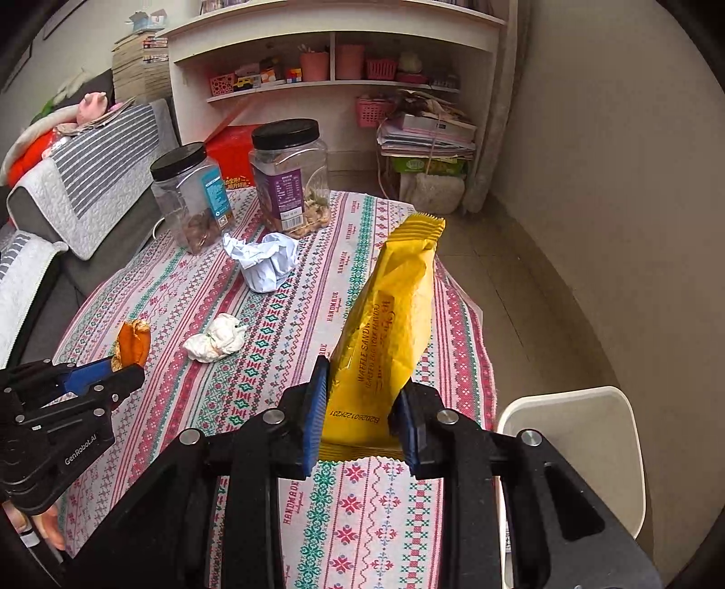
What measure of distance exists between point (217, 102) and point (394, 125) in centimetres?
72.7

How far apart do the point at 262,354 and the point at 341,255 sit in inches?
6.76

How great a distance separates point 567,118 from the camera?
1.588ft

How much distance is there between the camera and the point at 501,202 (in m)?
0.891

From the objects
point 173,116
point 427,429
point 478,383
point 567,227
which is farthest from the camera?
point 173,116

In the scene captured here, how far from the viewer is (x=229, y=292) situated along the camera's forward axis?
0.341 meters

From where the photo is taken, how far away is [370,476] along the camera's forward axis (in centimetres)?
19.9

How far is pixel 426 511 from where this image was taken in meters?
0.176

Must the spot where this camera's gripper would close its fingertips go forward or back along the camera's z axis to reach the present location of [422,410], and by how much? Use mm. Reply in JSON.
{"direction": "back", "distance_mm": 49}

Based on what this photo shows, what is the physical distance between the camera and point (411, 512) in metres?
0.177

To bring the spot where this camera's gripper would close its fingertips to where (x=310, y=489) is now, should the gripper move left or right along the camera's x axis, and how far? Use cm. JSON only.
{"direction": "left", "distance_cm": 4.5}

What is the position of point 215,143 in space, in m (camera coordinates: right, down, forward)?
(-0.521, -0.539, 0.777)

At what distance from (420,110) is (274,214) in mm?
673

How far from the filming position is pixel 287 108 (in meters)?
0.962

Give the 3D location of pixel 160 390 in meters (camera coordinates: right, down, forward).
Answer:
(-0.224, 0.105, 0.237)

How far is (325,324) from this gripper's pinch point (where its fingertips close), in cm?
18.3

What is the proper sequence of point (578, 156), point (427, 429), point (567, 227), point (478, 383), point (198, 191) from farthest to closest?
point (567, 227), point (578, 156), point (198, 191), point (478, 383), point (427, 429)

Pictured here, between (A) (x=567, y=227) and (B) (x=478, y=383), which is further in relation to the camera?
(A) (x=567, y=227)

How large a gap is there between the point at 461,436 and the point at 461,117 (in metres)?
1.000

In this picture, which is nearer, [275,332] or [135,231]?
[275,332]

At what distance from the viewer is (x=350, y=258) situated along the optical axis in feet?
1.213

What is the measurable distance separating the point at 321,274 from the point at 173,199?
0.828 feet

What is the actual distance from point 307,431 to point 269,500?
0.027 m

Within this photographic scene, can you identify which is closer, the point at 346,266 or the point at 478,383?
the point at 478,383

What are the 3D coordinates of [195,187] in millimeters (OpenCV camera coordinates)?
(-241, -157, 329)

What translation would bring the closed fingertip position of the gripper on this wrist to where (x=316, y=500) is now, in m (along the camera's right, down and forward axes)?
(-0.039, 0.133, 0.055)

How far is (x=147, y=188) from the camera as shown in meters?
0.740
